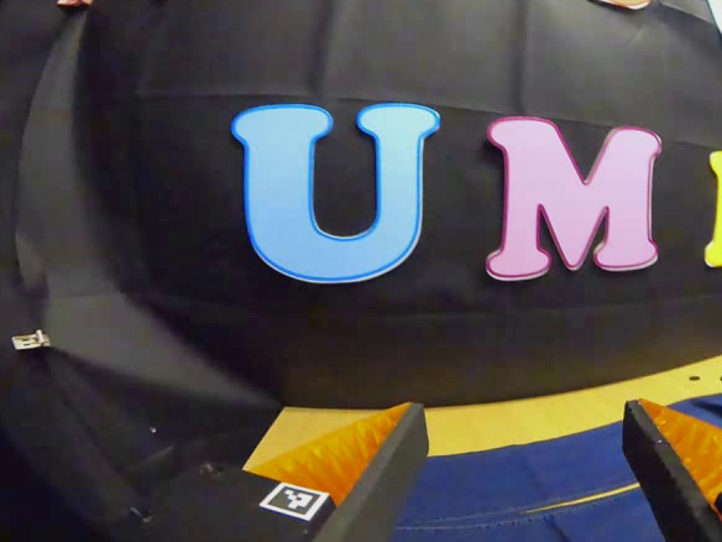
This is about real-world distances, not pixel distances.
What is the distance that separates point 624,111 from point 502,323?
0.532m

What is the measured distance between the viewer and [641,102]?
1.892 feet

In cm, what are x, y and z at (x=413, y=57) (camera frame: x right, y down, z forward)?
(6.0, -41.1, 59.1)

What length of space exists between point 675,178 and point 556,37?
1.383 ft

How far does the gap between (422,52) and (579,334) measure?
2.164 feet

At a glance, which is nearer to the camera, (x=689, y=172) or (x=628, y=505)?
(x=628, y=505)

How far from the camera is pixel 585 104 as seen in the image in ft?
1.913

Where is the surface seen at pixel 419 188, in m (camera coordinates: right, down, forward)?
(0.091, -0.149, 0.618)

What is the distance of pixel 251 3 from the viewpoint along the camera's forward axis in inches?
24.35

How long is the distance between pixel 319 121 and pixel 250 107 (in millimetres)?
142

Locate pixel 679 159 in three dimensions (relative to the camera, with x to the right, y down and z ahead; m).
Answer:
(0.637, -0.260, 0.584)

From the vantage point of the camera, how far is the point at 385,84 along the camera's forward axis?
60.0 cm

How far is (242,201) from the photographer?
662 mm

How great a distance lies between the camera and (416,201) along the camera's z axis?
0.613 meters

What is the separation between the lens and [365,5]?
589 mm

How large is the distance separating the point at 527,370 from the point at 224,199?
2.127ft

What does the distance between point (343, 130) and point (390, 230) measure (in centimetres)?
20.1

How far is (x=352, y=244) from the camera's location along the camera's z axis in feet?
2.122

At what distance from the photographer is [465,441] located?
580 millimetres

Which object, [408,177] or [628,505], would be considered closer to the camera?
[628,505]

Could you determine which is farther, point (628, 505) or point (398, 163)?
point (398, 163)
